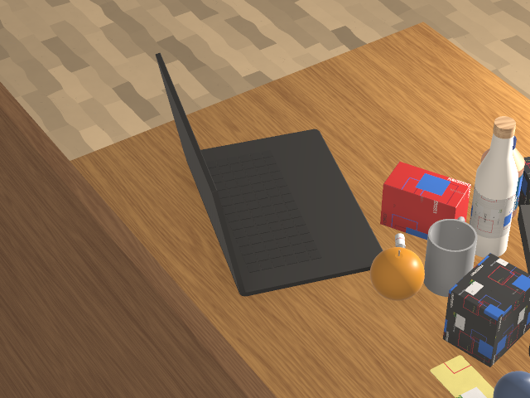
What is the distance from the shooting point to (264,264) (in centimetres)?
194.3

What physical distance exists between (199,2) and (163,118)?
563mm

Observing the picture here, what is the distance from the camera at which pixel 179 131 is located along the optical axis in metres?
2.064

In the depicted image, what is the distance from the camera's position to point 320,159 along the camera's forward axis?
6.985ft

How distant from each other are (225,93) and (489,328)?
73.26 inches

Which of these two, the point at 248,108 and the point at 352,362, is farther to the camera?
the point at 248,108

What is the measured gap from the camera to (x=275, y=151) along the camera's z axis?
2.145 meters

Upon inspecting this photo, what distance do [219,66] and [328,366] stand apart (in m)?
1.913

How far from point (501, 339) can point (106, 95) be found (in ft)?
6.347

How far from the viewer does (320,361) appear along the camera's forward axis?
181.9 cm

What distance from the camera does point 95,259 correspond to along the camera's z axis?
132.3 cm

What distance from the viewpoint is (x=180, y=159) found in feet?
7.047

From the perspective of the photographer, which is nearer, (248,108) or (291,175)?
(291,175)

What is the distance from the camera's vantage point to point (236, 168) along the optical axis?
211.0 centimetres

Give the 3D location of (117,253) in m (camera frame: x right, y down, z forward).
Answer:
(-0.140, 0.051, 1.258)

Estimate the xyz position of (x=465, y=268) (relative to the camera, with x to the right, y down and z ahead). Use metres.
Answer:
(0.285, 0.098, 1.882)

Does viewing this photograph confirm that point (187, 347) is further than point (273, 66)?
No
